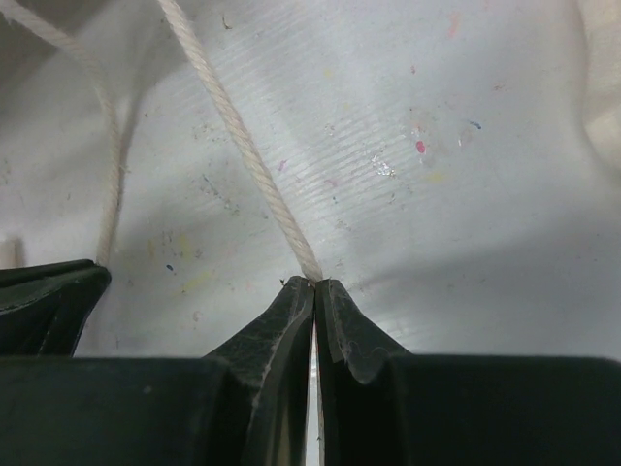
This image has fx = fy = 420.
Which one is deeper in the image, the point at (544,60) or the point at (147,136)? point at (147,136)
Which one is deeper in the image, the point at (16,73) or the point at (276,68)? point at (16,73)
Does the point at (233,218) lie beyond 40cm of the camera? Return a boolean. false
Give me the depth of the point at (276,28). Use centimeters. 20.9
Tell me how far into the scene the point at (223,188) sits, measured from the camera. Use centimeters. 22.4
Any idea how far the point at (276,68) is from the point at (544,60)? Use centimeters. 12.3
